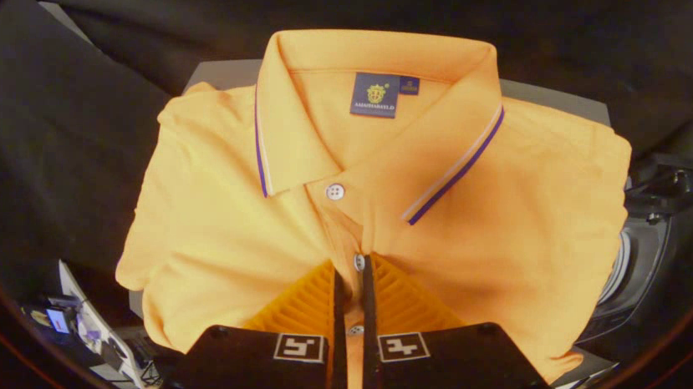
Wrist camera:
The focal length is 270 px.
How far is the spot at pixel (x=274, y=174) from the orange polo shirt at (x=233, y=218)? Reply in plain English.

Close to 4.3 cm.

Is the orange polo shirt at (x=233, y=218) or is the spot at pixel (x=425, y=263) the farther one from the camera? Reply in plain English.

The orange polo shirt at (x=233, y=218).

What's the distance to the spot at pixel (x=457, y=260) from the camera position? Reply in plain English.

Maybe 12.6 cm.

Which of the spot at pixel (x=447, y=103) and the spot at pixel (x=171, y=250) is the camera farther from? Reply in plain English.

I'd go with the spot at pixel (x=171, y=250).

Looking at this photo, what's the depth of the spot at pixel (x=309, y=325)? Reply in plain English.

Looks like 8.5 cm.

